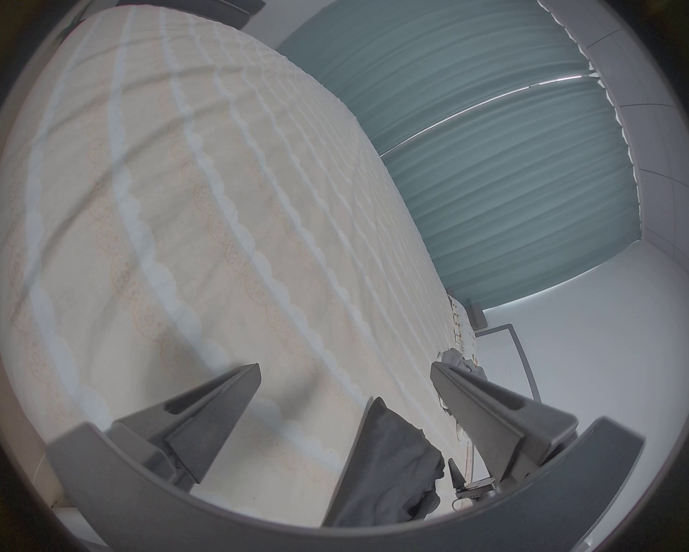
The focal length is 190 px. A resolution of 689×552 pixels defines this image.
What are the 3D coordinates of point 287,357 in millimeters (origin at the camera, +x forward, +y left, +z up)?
(143, 46, -66)

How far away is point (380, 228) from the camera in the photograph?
0.450 meters

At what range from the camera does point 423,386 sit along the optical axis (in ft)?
1.192

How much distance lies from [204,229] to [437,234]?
165.6cm

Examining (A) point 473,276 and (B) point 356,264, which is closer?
(B) point 356,264

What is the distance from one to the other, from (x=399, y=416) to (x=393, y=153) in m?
1.621

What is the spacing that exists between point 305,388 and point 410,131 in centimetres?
167.1

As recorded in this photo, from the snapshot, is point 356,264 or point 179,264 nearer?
point 179,264

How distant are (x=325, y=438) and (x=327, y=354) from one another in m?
0.081

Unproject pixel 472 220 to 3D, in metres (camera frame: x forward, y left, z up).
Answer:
(1.300, -1.054, 0.453)

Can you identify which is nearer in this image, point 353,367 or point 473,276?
point 353,367

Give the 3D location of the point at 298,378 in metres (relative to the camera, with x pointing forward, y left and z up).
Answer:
(0.143, 0.038, -0.085)

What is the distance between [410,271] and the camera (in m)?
0.570

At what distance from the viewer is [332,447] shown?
0.449ft

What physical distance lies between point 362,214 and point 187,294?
1.161 ft

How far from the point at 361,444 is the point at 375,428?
23mm

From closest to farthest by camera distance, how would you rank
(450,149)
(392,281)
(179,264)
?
(179,264), (392,281), (450,149)

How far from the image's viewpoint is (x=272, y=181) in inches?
7.68

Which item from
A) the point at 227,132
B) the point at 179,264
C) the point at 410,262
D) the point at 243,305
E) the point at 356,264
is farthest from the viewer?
the point at 410,262

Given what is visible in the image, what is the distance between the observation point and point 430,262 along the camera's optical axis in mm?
1101

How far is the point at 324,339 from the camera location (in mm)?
183

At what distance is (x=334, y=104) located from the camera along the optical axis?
0.683 meters

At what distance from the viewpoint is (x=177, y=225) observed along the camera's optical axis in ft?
0.330
